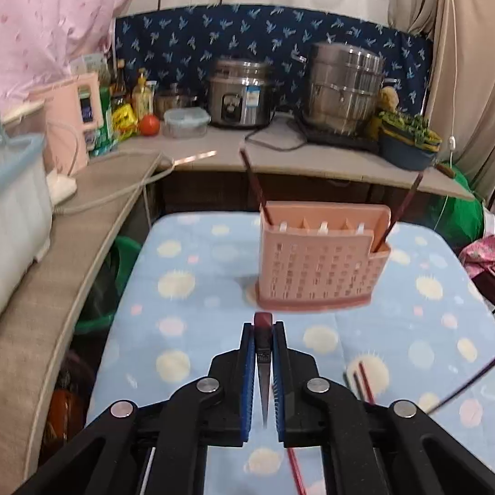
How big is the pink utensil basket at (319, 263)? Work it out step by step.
True span: about 15.9 cm
Edges: (322, 310), (325, 202)
Span in pixels = sqrt((325 - 322)^2 + (310 - 202)^2) = 108 px
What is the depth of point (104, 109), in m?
0.64
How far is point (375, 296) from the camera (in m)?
0.44
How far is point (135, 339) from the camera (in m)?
0.35
